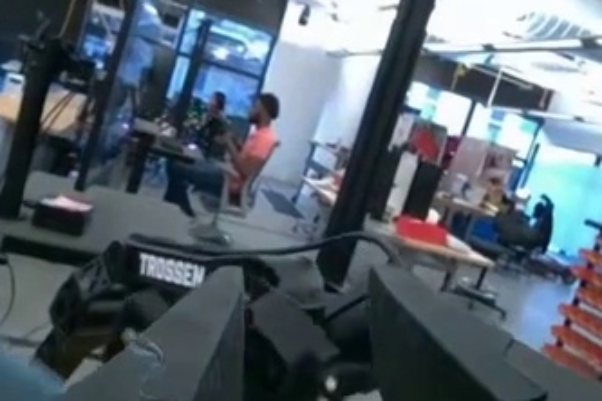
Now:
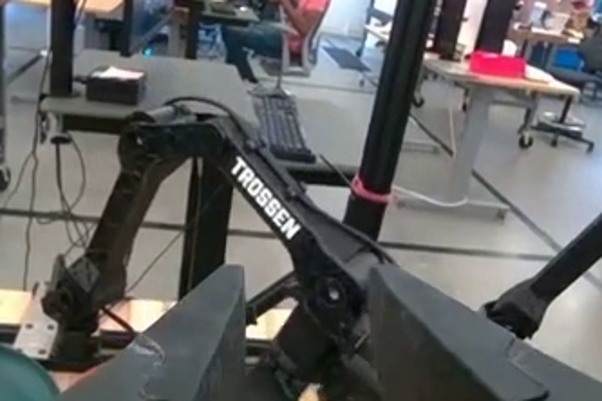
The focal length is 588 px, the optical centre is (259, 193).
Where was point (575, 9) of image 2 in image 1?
[492, 185]
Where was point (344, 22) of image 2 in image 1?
[283, 170]
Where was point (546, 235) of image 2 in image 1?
hidden
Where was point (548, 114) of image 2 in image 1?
[465, 279]
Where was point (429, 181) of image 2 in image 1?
hidden
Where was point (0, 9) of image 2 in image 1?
out of view
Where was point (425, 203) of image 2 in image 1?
hidden
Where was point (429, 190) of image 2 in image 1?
hidden
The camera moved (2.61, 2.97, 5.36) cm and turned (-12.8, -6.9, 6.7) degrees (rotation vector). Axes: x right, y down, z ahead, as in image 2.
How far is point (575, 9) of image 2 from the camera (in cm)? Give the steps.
Same point in image 1: (492, 185)
Lens distortion: small
With the camera's turn undone = (492, 185) rotated by (12.8, 6.9, -6.7) degrees = (578, 12)
Disparity in x = 578 − 575 = 3 px, too small to triangulate
Depth by eye ≈ 499.1 cm
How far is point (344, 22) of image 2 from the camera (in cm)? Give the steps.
Same point in image 1: (283, 170)
Lens distortion: small
With the camera's turn undone = (283, 170) rotated by (12.8, 6.9, -6.7) degrees = (346, 27)
Disparity in y = 27 − 22 = 5 px, too small to triangulate
Depth by eye ≈ 565.2 cm
